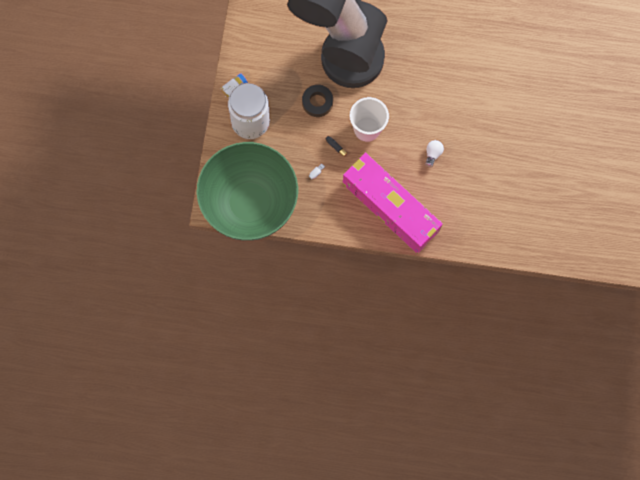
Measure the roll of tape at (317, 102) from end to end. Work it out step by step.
True span ≈ 6.6 cm
Edge pixels: (317, 84), (317, 116)
Span in the image = 116 - 84 = 32 px
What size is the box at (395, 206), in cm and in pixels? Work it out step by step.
True span ≈ 20.6 cm
Edge pixels: (352, 166), (430, 239)
Span in the image = √((430 - 352)² + (239 - 166)²) = 107 px
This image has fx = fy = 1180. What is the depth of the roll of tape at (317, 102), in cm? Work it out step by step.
Distance from the camera = focal length · true span / span in the image = 1180 · 6.6 / 32 = 243.4 cm
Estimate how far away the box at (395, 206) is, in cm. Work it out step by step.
Distance from the camera = focal length · true span / span in the image = 1180 · 20.6 / 107 = 227.2 cm
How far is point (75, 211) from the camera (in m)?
2.958
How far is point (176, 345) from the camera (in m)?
2.878
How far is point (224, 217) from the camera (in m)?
2.295
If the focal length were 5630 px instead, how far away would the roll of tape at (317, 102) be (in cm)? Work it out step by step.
Distance from the camera = focal length · true span / span in the image = 5630 · 6.6 / 32 = 1161.2 cm
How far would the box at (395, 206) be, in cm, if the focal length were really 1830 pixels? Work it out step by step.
Distance from the camera = focal length · true span / span in the image = 1830 · 20.6 / 107 = 352.3 cm
